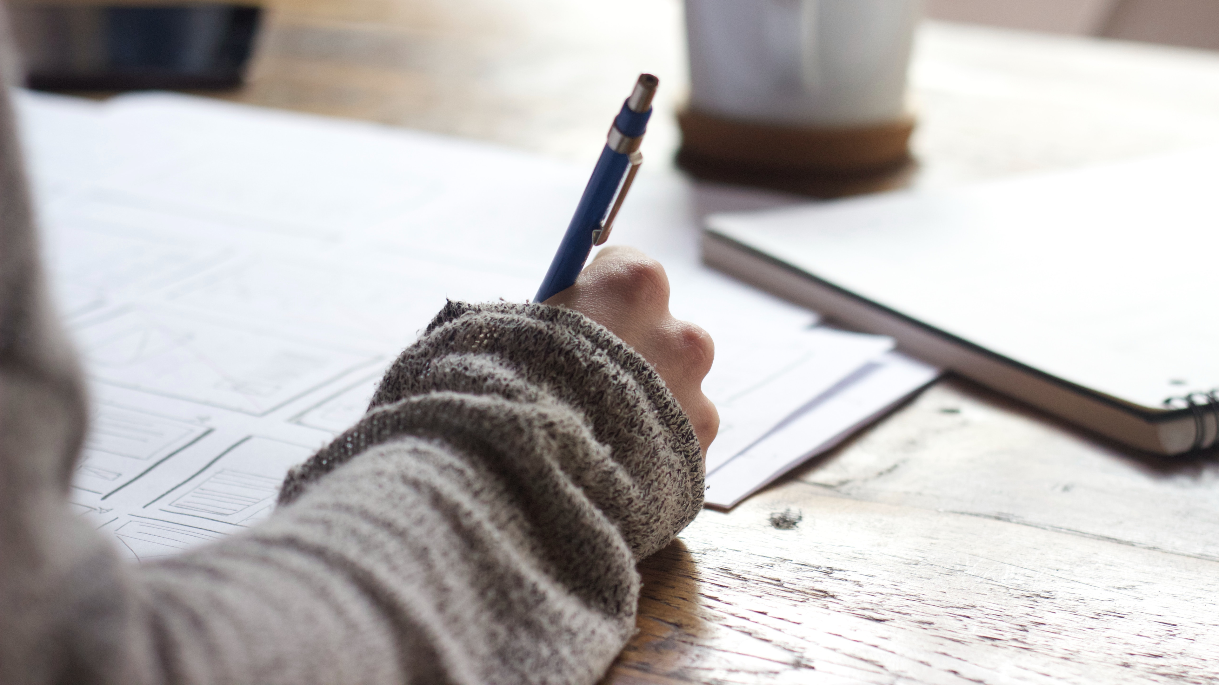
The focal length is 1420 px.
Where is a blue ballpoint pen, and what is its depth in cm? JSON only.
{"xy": [602, 190], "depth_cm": 43.0}
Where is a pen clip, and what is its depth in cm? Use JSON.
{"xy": [618, 200], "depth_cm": 43.7}
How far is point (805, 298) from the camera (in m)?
0.60
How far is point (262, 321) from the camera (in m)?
0.58
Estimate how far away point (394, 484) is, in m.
0.36
